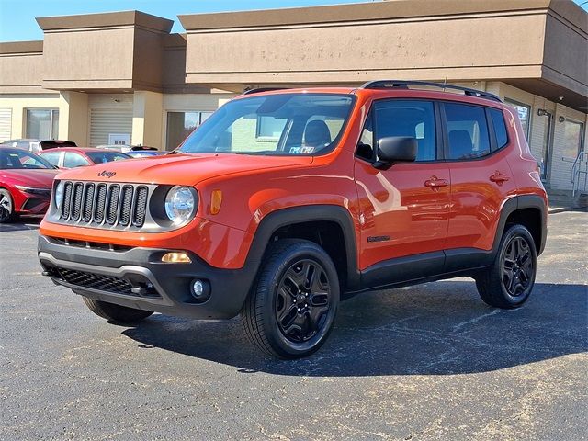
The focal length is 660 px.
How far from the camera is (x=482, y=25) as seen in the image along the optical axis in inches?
716

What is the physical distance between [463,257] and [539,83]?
48.7ft

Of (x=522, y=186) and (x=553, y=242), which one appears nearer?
(x=522, y=186)

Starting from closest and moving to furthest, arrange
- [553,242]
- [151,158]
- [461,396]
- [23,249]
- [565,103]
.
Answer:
[461,396] → [151,158] → [23,249] → [553,242] → [565,103]

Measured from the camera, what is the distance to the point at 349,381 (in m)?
4.27

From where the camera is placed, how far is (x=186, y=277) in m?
4.02

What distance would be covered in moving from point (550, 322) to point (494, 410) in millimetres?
2531

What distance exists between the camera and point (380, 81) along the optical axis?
5535 mm

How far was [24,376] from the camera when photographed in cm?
417

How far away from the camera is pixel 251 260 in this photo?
4.21 meters

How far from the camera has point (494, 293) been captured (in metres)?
6.48

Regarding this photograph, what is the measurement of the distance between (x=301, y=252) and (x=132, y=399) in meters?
1.46

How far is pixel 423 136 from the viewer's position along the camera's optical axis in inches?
224

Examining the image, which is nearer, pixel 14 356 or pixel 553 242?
pixel 14 356

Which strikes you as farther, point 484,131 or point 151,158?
point 484,131

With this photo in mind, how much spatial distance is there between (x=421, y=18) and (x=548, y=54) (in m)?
3.67

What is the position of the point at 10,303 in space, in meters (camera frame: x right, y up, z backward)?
(-2.62, -0.77, -6.09)

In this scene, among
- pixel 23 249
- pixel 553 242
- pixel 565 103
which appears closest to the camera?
pixel 23 249

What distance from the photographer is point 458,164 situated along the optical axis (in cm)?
586

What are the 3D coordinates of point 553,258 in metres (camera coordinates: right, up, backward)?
(4.09, -0.60, -10.38)

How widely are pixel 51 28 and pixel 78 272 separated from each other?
1002 inches

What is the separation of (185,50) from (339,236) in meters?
22.8

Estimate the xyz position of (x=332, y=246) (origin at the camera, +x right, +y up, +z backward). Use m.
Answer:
(0.29, -0.20, -5.01)
